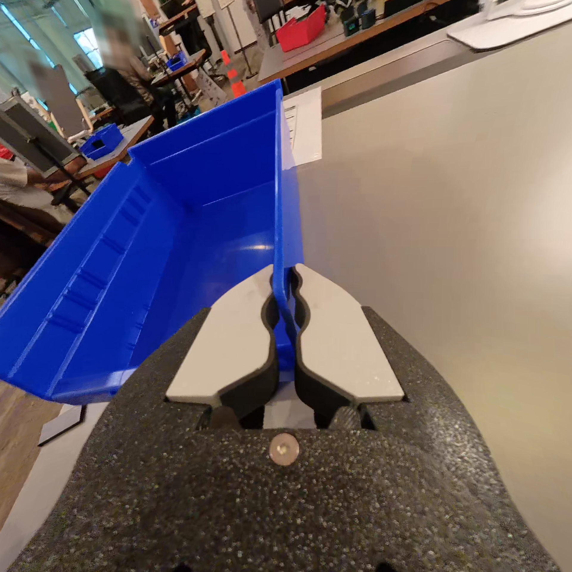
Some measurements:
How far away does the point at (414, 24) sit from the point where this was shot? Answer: Around 121.6 cm.
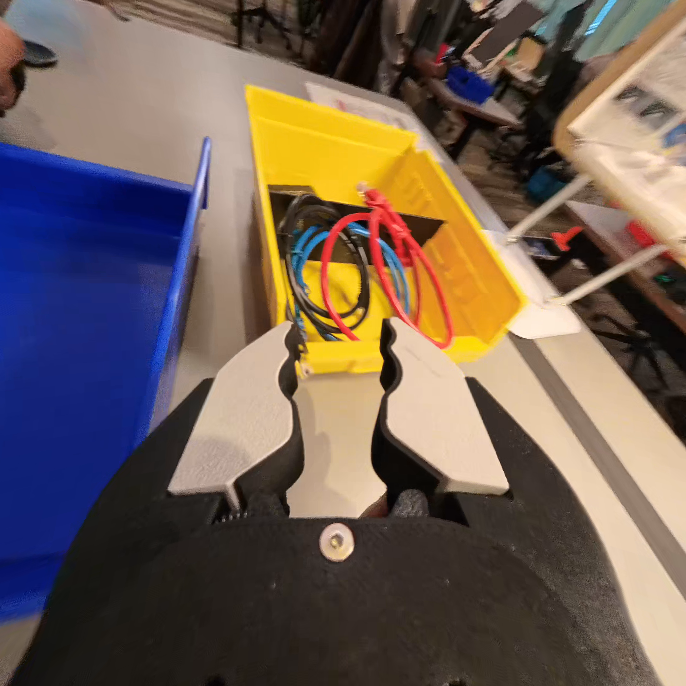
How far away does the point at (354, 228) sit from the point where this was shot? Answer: Around 28.2 cm.
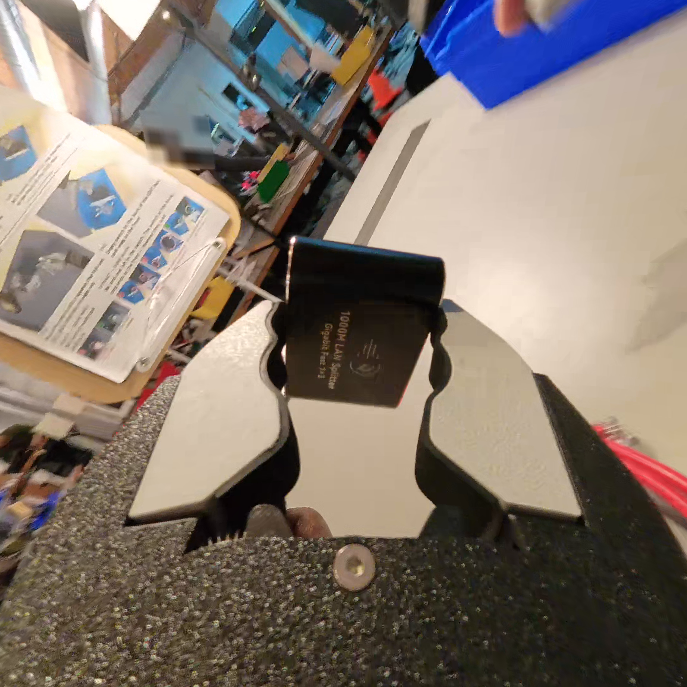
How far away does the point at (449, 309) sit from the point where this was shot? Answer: Around 11.7 cm.
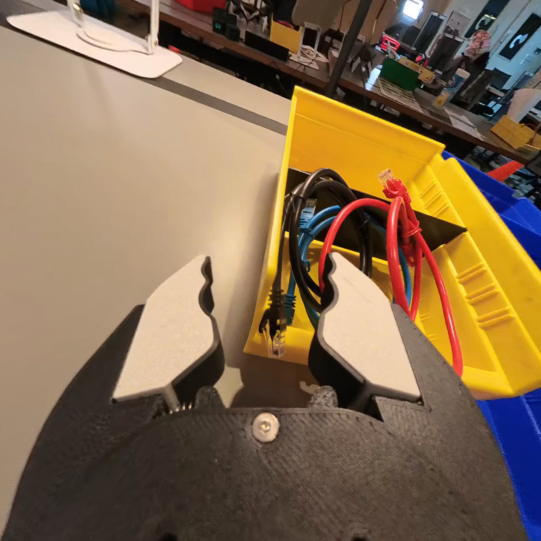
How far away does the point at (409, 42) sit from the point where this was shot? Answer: Around 286.1 cm.
